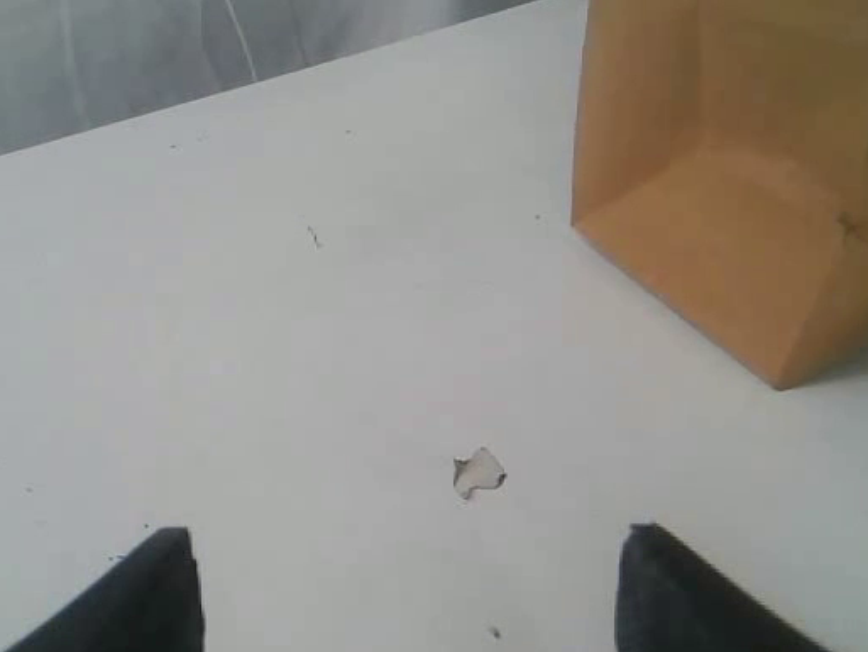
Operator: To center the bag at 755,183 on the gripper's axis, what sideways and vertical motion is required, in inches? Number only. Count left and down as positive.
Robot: -4.8, -1.1
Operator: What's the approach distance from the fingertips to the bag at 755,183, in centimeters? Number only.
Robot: 19.3
